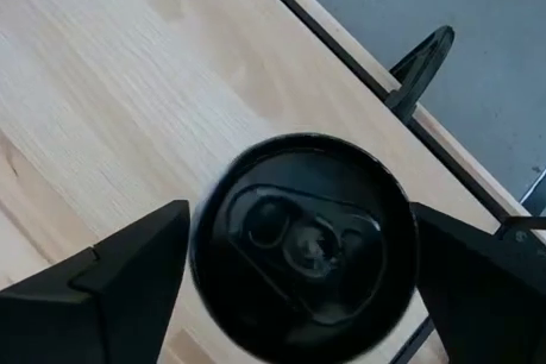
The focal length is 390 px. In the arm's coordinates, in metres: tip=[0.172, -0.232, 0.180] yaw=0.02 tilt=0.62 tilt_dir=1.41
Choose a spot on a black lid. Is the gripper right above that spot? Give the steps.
Black lid: pixel (306, 244)
Where the gripper would land: (299, 218)
Gap right in the picture ≈ -0.004 m
Gap up in the picture ≈ -0.008 m
Picture right, in the arm's axes = (cos(yaw), sin(yaw)) = (cos(0.02), sin(0.02)) = (1.000, 0.020)
Picture up, in the arm's axes = (-sin(yaw), cos(yaw)) = (-0.020, 1.000)
Move = gap right × picture right + gap up × picture up = -0.004 × (1.000, 0.020) + (-0.008) × (-0.020, 1.000) = (-0.004, -0.008) m
Target = tip + move = (0.172, -0.232) + (-0.004, -0.008) = (0.168, -0.240) m
Length of the move = √((-0.004)² + (-0.008)²) = 0.009 m
Lined up (within 0.02 m)? 0.009 < 0.02, so yes
